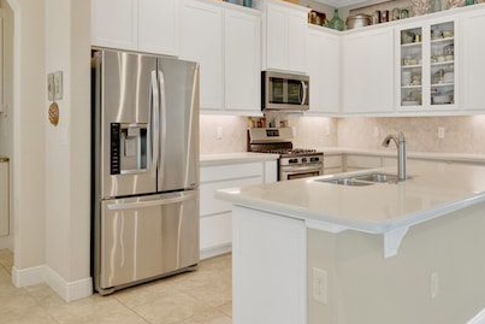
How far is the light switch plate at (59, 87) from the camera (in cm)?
324.2
